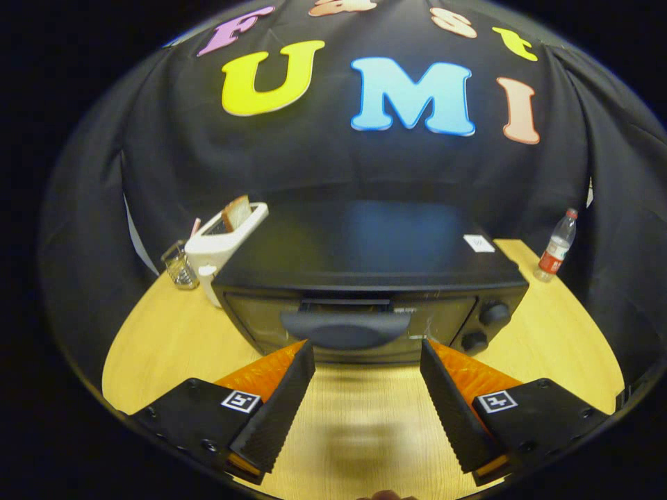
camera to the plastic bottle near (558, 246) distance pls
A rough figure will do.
Depth: 32 centimeters.
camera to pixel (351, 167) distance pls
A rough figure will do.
Depth: 62 centimeters.
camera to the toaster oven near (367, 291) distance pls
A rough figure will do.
Depth: 17 centimeters.
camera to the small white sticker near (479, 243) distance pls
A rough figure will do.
Depth: 22 centimeters.
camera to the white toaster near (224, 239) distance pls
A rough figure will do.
Depth: 33 centimeters.
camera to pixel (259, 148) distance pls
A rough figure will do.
Depth: 59 centimeters.
